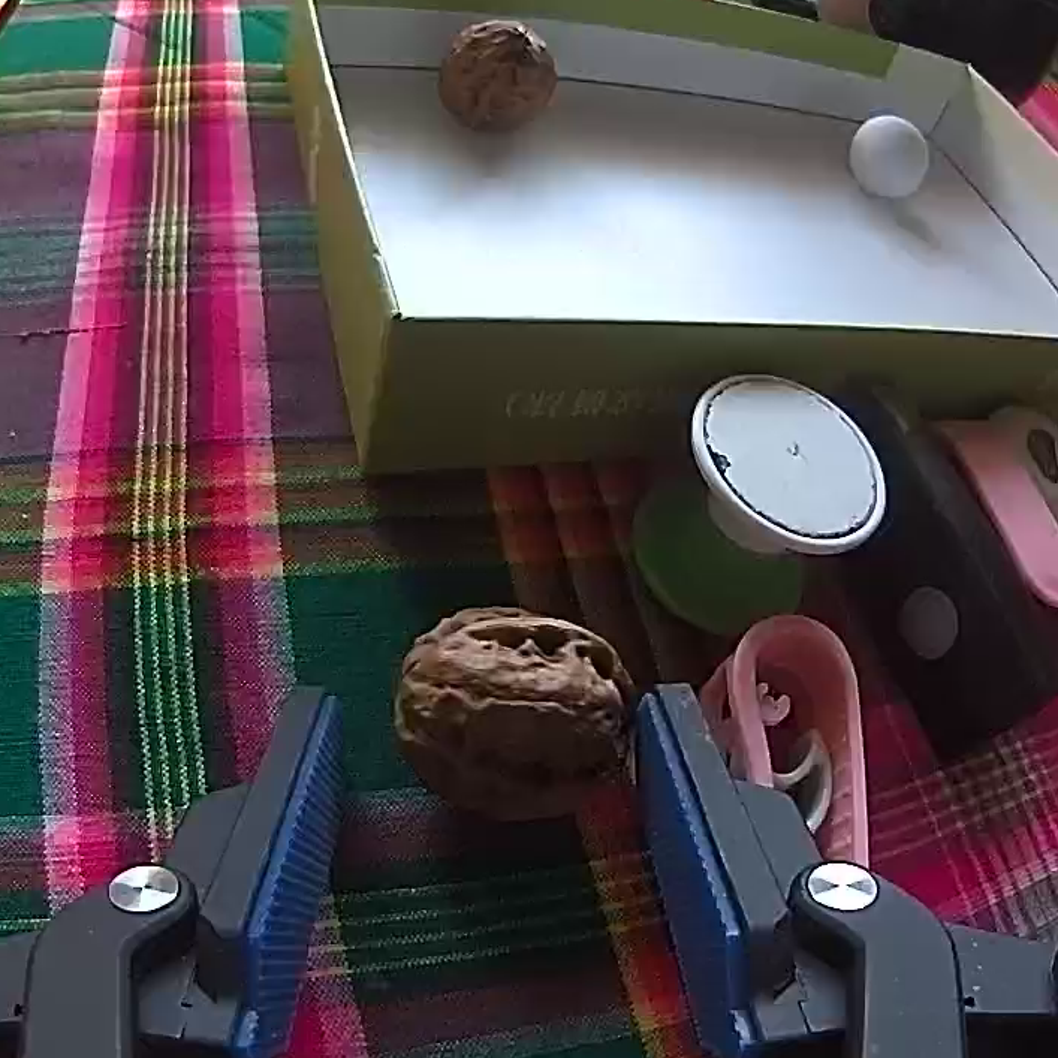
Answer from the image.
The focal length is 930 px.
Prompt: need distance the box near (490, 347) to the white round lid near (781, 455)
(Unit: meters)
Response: 0.047

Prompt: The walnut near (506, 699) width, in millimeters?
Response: 30

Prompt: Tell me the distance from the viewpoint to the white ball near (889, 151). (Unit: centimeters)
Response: 25.0

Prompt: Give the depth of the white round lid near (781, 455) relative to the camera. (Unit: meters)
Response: 0.136

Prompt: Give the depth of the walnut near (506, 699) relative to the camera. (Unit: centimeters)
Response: 11.2

